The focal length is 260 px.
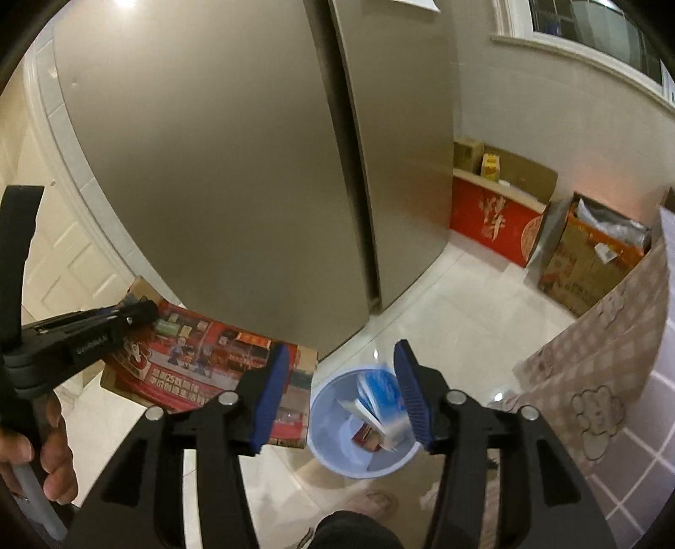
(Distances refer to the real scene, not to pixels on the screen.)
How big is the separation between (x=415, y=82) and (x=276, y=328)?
69.0 centimetres

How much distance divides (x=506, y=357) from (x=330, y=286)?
2.131ft

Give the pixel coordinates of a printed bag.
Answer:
[590,257]

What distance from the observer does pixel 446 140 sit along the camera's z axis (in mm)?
684

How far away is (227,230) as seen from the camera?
38.7cm

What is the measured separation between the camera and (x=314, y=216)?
1.625ft

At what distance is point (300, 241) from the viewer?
50.6 cm

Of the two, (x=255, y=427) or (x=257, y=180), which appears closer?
(x=255, y=427)

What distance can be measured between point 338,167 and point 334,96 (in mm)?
147

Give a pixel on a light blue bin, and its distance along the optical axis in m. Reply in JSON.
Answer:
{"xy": [333, 439], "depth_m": 0.604}

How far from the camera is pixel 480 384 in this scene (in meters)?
0.697

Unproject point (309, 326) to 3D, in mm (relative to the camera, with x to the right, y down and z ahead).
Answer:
(-72, 115, 677)

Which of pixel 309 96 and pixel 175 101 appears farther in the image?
pixel 309 96

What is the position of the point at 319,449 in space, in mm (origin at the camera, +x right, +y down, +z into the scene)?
(-36, 336, 448)

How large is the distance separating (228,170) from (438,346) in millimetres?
799

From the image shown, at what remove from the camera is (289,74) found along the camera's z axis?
30.0 cm

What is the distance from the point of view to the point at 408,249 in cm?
82.6

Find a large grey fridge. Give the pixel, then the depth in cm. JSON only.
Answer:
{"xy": [236, 148], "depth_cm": 32.1}

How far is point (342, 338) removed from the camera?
33.00 inches

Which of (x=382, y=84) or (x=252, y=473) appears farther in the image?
(x=252, y=473)
